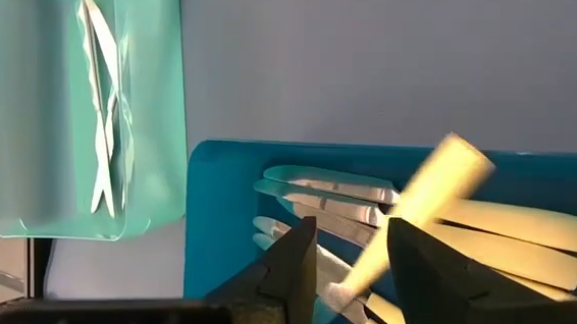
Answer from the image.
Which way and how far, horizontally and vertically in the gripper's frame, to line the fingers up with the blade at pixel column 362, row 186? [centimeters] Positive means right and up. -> (1.5, -2.7)
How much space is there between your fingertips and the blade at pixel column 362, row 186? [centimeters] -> 10.8
